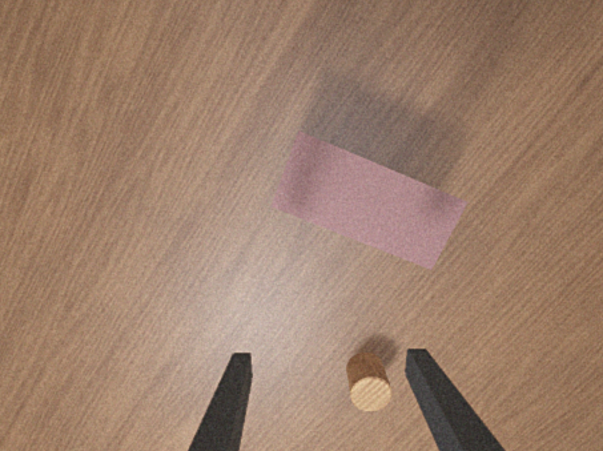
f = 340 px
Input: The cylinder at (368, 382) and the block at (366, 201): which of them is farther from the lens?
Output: The cylinder.
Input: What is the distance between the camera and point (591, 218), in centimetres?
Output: 24.1 centimetres.
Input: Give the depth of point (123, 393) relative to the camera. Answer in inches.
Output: 11.0 inches.
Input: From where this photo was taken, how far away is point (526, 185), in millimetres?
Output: 238 millimetres.
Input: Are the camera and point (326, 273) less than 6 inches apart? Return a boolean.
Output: False
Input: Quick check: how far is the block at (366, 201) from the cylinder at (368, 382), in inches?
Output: 5.3 inches.
